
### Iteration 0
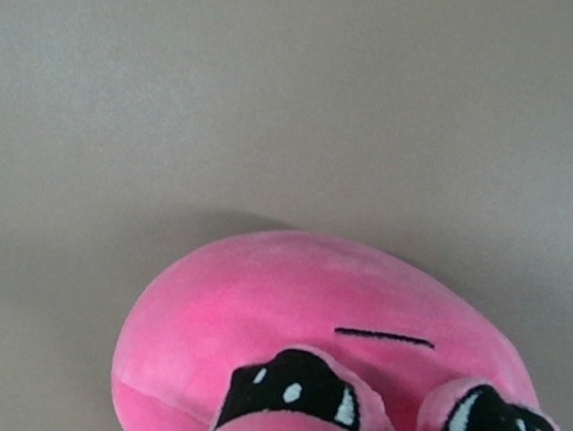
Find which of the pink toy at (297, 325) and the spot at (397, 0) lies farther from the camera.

the spot at (397, 0)

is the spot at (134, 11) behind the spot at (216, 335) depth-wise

yep


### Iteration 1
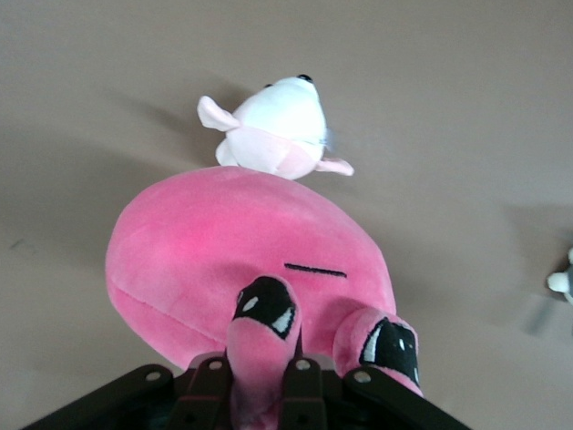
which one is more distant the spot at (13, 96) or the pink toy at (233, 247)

the spot at (13, 96)

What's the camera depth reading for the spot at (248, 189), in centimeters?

19.2 cm

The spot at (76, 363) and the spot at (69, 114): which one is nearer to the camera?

the spot at (69, 114)

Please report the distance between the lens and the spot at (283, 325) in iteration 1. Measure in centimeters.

12.7 cm

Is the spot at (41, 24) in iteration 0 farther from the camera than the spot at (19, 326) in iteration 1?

nope

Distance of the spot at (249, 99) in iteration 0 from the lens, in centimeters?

30.3 cm

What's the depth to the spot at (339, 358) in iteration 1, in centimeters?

14.8 cm

